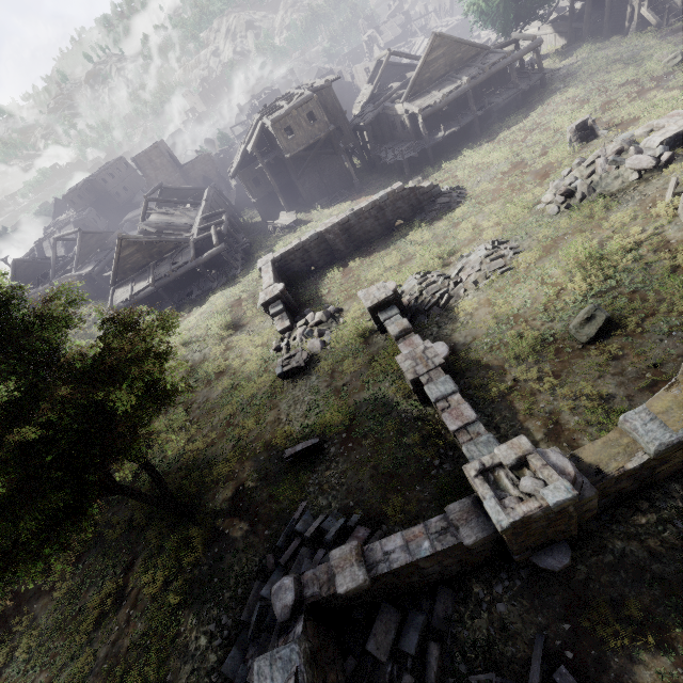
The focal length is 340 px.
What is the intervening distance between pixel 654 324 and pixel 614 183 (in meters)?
8.30

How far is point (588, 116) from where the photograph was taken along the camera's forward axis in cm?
1833

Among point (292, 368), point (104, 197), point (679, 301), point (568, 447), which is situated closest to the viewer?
point (568, 447)

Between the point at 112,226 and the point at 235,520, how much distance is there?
7402cm

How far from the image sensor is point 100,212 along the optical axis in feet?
211

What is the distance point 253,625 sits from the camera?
26.7 feet

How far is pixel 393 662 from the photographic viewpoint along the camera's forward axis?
6.75 metres

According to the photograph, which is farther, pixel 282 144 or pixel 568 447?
pixel 282 144

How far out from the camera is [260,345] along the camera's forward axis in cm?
1955

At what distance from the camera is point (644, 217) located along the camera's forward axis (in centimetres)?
1191

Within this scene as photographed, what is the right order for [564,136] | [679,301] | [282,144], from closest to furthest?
[679,301] → [564,136] → [282,144]

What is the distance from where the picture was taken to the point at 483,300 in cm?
1394

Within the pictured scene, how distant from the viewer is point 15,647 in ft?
36.6

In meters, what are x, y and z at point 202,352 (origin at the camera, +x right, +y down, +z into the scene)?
(-8.53, 0.69, 20.91)

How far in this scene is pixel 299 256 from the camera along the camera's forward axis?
2331 centimetres

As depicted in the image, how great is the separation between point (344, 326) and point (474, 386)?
7792 mm

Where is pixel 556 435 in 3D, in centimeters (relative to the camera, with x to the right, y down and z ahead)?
(551, 242, 875)

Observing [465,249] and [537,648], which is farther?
[465,249]

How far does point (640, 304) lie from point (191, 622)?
15.4 meters

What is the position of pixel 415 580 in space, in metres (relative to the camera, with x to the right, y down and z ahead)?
(1.54, 4.95, 7.09)

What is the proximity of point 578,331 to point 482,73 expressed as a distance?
28.1m

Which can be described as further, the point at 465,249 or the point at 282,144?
the point at 282,144

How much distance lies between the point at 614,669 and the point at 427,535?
342cm
